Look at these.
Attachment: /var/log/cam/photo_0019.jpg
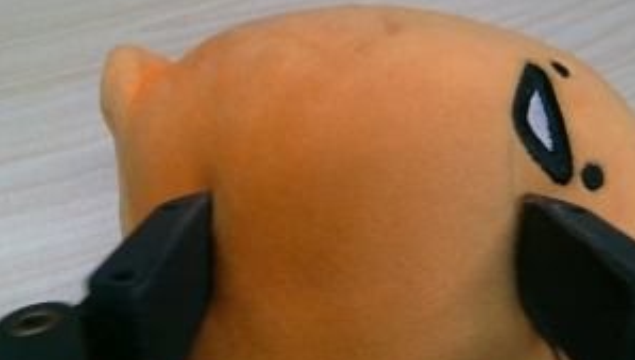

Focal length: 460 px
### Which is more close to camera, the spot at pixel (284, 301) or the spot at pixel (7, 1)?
The spot at pixel (284, 301).

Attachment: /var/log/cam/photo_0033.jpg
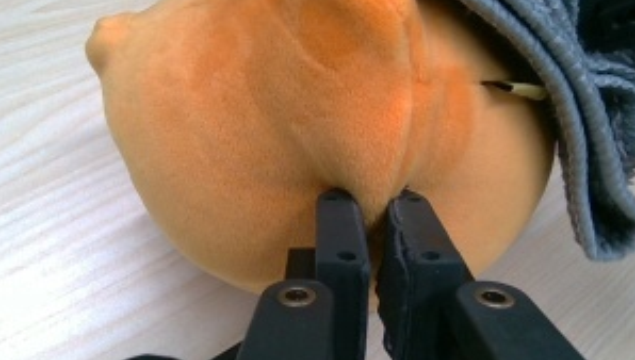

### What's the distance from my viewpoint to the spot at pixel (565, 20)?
11.4 centimetres from the camera.

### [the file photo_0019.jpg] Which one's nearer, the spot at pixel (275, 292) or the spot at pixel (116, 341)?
The spot at pixel (116, 341) is closer.

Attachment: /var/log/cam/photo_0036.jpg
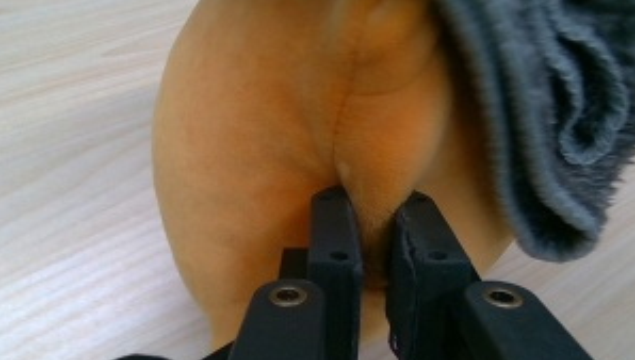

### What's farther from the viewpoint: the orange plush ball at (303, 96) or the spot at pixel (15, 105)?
I'd go with the spot at pixel (15, 105).

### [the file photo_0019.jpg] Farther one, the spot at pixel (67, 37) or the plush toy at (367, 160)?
The spot at pixel (67, 37) is the more distant one.

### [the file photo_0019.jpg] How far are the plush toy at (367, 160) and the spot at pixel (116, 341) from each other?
Approximately 5.3 centimetres.

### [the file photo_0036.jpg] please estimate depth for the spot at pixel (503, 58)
Around 9.8 centimetres.

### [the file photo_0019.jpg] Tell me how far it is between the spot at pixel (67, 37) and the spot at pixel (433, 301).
Roughly 21.8 centimetres in a straight line.

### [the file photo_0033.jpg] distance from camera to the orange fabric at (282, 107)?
9.6 centimetres.

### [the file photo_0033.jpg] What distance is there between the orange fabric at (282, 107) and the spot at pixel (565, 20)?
About 7.5 centimetres, straight-line.

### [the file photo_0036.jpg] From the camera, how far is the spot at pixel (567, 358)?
Roughly 5.6 centimetres.

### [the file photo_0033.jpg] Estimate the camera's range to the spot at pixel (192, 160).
10.5 centimetres.

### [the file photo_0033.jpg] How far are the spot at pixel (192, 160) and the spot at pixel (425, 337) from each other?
About 6.2 centimetres.

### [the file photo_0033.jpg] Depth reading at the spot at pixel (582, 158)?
Around 11.5 centimetres.

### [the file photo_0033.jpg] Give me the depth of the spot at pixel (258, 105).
Around 9.8 centimetres.

